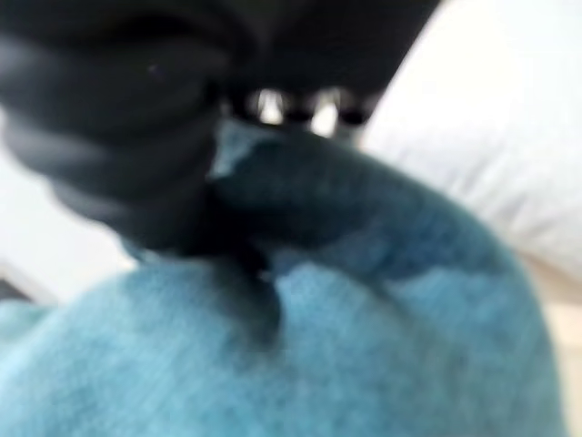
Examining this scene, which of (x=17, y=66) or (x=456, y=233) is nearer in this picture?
(x=17, y=66)

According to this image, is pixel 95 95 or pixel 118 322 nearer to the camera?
pixel 95 95

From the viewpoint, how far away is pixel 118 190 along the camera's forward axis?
62 millimetres

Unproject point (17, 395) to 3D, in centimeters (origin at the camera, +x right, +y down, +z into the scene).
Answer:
(-5.6, 3.5, 6.1)

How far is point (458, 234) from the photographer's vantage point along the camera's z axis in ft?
0.24

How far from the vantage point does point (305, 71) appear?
0.233ft

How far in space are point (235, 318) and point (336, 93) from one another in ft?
0.22

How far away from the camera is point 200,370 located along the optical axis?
0.200ft

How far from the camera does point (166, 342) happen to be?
0.07 m

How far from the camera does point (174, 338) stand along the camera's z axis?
0.216 feet

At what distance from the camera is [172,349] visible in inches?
2.54

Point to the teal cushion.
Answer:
[365,363]

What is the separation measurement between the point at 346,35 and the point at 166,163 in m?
0.05

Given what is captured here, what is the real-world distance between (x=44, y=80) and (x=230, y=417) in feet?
0.22

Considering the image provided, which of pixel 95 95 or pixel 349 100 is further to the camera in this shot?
pixel 349 100

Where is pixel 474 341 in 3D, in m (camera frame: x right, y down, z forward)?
(0.046, 0.025, 0.067)

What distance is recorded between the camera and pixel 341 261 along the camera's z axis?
0.07m
